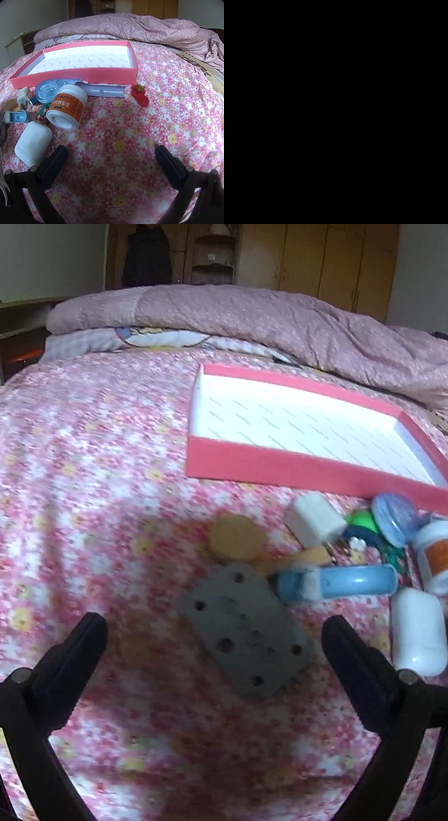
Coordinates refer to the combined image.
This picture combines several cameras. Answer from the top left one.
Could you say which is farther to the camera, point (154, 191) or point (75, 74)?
point (75, 74)

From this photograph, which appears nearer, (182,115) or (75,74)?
(182,115)

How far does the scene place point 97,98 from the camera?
0.500 feet

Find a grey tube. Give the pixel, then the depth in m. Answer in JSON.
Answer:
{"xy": [106, 90], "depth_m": 0.148}

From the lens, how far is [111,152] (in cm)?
10.7

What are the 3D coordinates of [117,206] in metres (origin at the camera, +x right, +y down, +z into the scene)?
(0.005, 0.088, 0.069)

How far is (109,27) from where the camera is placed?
53.8 cm

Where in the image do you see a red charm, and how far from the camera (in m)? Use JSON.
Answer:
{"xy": [139, 95], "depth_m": 0.151}

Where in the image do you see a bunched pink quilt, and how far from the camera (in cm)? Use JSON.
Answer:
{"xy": [137, 29], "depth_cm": 51.9}

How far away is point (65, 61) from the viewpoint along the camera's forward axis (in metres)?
0.23

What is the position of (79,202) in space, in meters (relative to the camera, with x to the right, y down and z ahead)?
(-0.032, 0.087, 0.070)

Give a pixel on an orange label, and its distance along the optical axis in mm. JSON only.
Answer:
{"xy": [67, 110], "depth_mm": 99}

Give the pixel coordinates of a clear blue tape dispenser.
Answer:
(48, 91)

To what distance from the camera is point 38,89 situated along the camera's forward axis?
12.7 cm

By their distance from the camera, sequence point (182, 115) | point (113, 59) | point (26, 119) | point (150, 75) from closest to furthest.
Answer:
point (26, 119), point (182, 115), point (150, 75), point (113, 59)

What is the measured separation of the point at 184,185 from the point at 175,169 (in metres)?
0.02

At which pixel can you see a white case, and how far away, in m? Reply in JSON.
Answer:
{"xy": [33, 141], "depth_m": 0.091}

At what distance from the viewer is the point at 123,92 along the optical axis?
15.2 cm

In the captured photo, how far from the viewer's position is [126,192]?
7.9 cm

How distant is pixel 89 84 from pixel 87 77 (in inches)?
0.65

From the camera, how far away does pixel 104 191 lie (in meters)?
0.08

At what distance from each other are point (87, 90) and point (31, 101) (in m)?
0.09

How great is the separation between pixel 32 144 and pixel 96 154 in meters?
0.07
